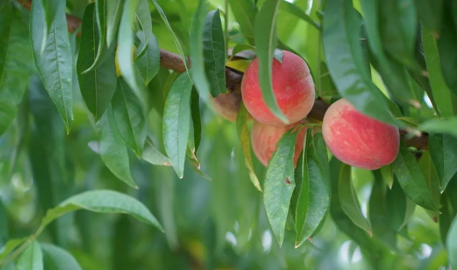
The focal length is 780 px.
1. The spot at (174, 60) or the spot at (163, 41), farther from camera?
It's the spot at (163, 41).
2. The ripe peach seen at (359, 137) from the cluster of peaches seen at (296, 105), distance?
I get 0.057 m.
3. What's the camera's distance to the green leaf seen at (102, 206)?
It's about 0.735 m away.
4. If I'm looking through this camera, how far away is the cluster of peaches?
Close to 0.645 m.
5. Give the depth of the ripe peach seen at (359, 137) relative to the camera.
Close to 0.635 m.
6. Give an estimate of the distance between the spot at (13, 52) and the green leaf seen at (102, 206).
Roughly 0.163 m in a straight line.
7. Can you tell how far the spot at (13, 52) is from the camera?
It's 0.707 m away.
